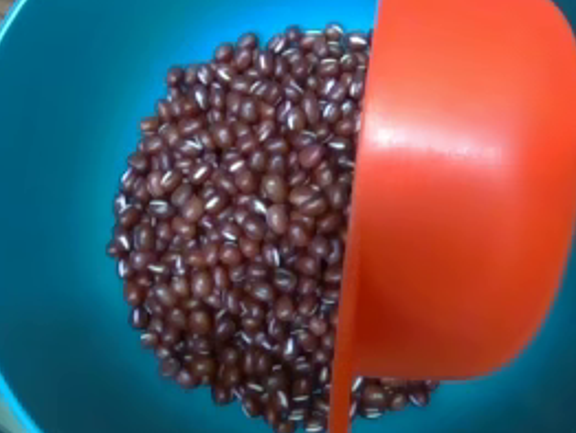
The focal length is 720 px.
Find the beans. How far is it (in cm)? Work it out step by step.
Location: (242, 242)
Opposite edges: (210, 395), (251, 35)
Size in the image = √((251 − 210)² + (395 − 35)²) = 362 px
Physical size ≈ 11.0 cm
Distance = focal length × physical size / size in the image = 720 × 11.0 / 362 = 21.9 cm
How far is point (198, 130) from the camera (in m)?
0.212
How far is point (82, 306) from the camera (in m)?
0.198
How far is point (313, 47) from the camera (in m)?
0.220
